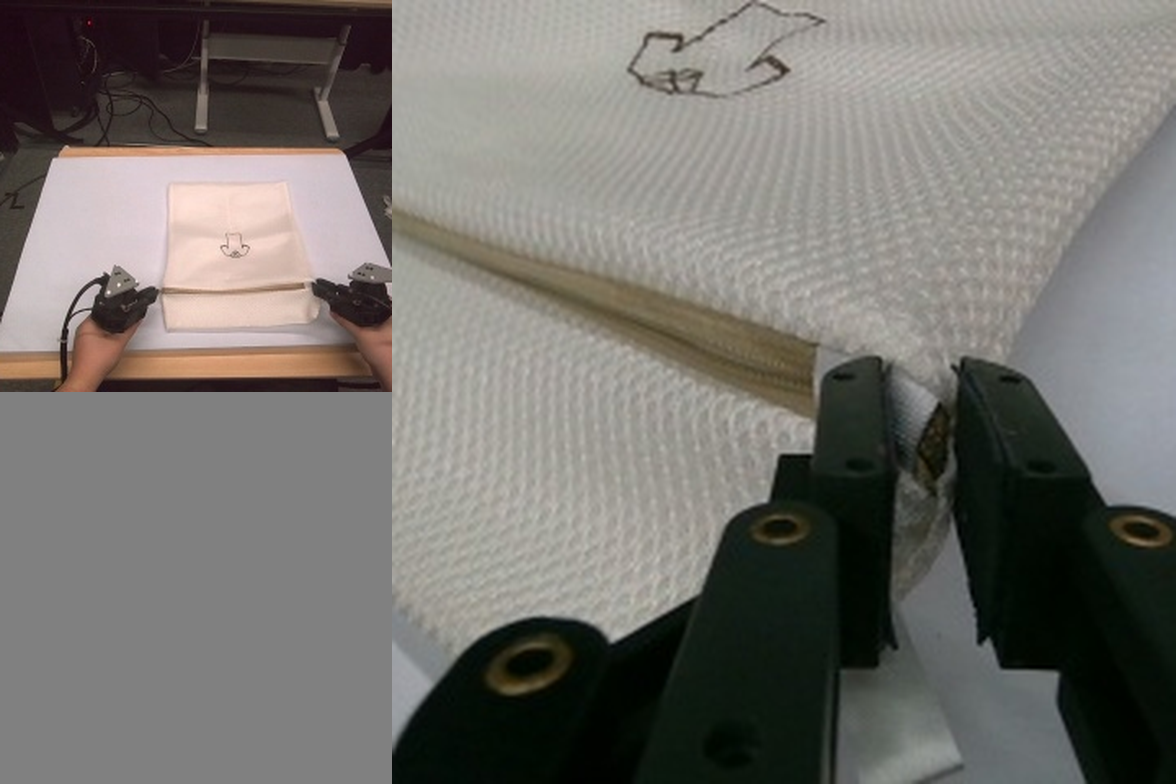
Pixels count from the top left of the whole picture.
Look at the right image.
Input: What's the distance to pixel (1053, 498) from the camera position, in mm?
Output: I'd estimate 70 mm.
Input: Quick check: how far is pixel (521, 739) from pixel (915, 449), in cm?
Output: About 6.4 cm.
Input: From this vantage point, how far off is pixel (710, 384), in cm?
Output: I'd estimate 14.7 cm.
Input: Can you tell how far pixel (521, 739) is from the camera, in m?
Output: Roughly 0.052 m from the viewpoint.
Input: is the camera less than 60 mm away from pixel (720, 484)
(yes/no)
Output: no
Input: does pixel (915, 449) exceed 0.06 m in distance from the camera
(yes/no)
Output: yes
